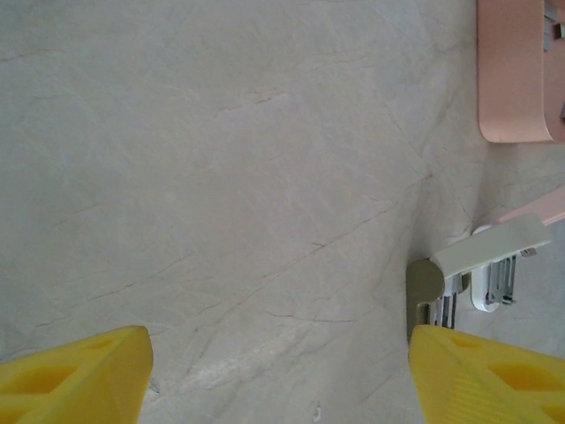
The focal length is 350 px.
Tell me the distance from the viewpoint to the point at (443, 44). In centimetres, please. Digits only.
22.8
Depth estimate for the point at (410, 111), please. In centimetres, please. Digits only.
21.5
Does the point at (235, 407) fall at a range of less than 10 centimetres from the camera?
No.
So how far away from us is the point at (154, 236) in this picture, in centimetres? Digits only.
14.3
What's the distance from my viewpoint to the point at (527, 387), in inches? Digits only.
2.7
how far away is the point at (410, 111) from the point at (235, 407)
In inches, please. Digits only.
7.6
